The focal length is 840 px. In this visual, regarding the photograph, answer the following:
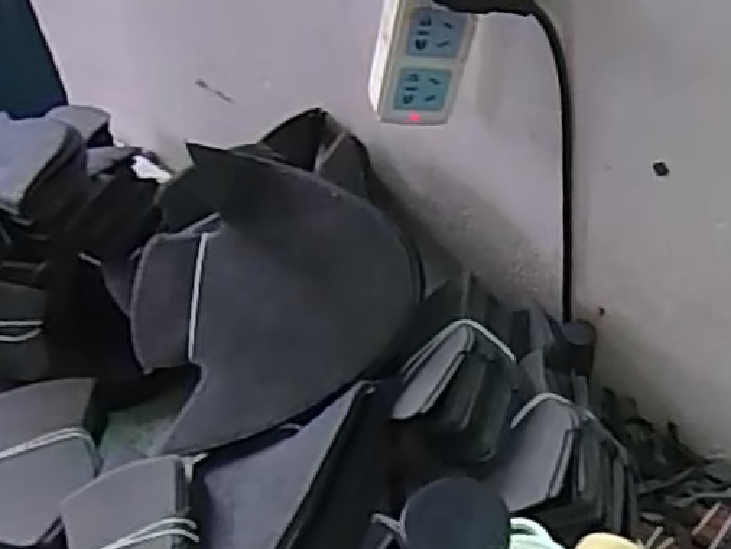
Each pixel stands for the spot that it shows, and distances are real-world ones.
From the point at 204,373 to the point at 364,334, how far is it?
0.365 ft

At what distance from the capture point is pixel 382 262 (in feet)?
1.87

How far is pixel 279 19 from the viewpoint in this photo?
0.86 meters

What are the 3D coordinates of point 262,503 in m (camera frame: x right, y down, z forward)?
(-0.058, 0.135, 0.532)

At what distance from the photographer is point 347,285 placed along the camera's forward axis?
22.42 inches

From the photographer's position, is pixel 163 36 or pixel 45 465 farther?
pixel 163 36

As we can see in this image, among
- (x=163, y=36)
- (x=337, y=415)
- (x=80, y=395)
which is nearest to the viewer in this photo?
(x=337, y=415)

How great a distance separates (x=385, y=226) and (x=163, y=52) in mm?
479

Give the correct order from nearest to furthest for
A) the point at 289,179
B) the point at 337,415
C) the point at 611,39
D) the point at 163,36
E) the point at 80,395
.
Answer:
the point at 611,39, the point at 337,415, the point at 289,179, the point at 80,395, the point at 163,36

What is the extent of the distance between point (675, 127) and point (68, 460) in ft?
1.52

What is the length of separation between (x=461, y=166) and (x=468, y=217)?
0.129 ft

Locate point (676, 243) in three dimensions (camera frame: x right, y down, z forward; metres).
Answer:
(0.191, -0.019, 0.496)

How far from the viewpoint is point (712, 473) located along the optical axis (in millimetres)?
567

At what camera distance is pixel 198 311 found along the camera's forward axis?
61.2 cm

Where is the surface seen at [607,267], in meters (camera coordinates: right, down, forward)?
(0.160, -0.004, 0.544)

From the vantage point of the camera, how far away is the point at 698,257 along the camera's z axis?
492 millimetres

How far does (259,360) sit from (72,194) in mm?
239

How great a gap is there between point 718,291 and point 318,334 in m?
0.26

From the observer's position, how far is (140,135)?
1026 millimetres

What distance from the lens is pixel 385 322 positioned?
0.56 m

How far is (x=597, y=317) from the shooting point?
0.59 metres

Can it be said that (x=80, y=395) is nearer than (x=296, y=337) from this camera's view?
No

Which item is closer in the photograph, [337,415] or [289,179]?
[337,415]
